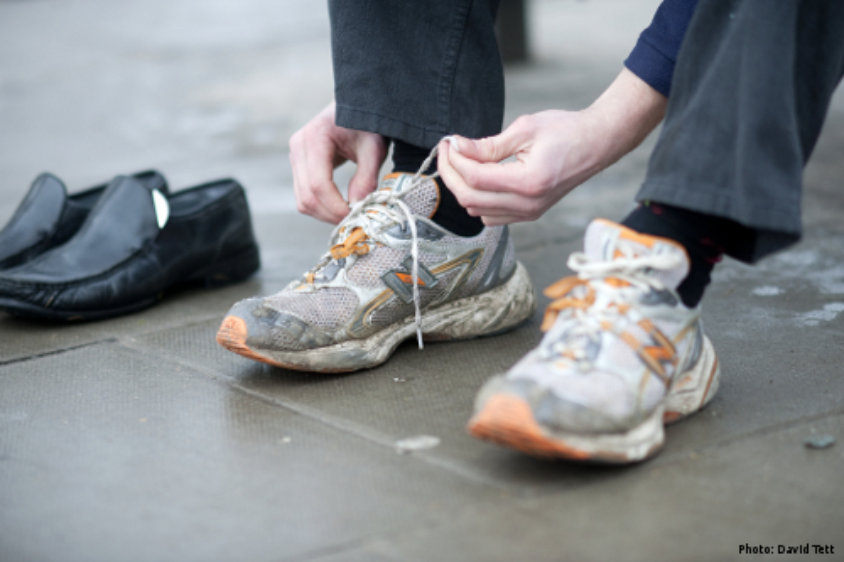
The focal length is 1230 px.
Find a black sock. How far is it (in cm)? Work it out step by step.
Position in the image: (692, 240)
Edge pixels: (633, 210), (741, 253)
Span in the image = √((741 − 633)² + (253 − 210)²) = 116 px
Physical span ≈ 9.3 cm
Distance from the camera = focal length × physical span ÷ span in the image = 1230 × 9.3 ÷ 116 = 98.6 cm
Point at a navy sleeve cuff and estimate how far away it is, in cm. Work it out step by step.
Position in the image: (650, 66)
Edge pixels: (633, 48), (670, 90)
Span in the image = √((670 − 633)² + (90 − 48)²) = 56 px
Physical span ≈ 4.7 cm
Distance from the camera = focal length × physical span ÷ span in the image = 1230 × 4.7 ÷ 56 = 103.2 cm
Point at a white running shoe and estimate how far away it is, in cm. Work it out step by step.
Position in the image: (387, 289)
Edge pixels: (218, 340), (512, 248)
Span in the image = √((512 − 218)² + (340 − 248)²) = 308 px
Physical span ≈ 28.7 cm
Distance from the camera = focal length × physical span ÷ span in the image = 1230 × 28.7 ÷ 308 = 114.6 cm
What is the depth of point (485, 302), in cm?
121.8
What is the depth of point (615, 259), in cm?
96.7
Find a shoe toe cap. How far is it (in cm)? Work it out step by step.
Position in the image: (267, 329)
Edge pixels: (223, 323), (330, 338)
Span in the image = √((330 − 223)² + (338 − 323)²) = 108 px
Physical span ≈ 9.5 cm
Distance from the camera = focal length × physical span ÷ span in the image = 1230 × 9.5 ÷ 108 = 108.2 cm
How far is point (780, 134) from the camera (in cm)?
92.5
